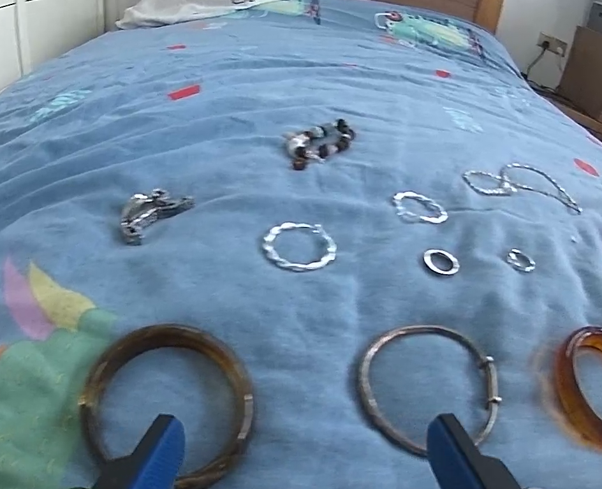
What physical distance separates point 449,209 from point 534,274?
0.080m

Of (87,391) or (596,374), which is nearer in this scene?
(87,391)

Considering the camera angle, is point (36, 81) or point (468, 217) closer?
point (468, 217)

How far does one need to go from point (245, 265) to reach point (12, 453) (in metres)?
0.154

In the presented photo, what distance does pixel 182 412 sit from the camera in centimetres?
14.6

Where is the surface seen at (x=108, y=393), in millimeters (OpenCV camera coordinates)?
(-85, 62, 148)

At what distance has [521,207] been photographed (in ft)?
0.978

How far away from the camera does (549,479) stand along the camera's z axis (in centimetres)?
12.4

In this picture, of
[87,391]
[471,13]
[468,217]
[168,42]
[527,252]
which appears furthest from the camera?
[471,13]

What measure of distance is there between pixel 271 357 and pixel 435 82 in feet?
1.993

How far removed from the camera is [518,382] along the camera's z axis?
6.53 inches

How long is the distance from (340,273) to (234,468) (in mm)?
119

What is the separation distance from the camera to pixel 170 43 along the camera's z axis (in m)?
0.767

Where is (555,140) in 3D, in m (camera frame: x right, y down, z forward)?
(0.404, -0.187, 0.525)

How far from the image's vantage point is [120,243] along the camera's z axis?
0.726 feet

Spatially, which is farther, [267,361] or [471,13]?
[471,13]

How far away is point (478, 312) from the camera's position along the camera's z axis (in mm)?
198

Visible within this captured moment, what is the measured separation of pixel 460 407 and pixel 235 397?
10.2 centimetres

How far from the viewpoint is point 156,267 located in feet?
0.674

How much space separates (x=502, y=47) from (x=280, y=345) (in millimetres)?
1561

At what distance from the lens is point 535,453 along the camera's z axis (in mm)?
135

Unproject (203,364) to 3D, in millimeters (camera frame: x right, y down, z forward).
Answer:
(-43, 52, 163)

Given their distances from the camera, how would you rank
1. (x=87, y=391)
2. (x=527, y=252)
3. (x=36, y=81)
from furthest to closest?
(x=36, y=81)
(x=527, y=252)
(x=87, y=391)
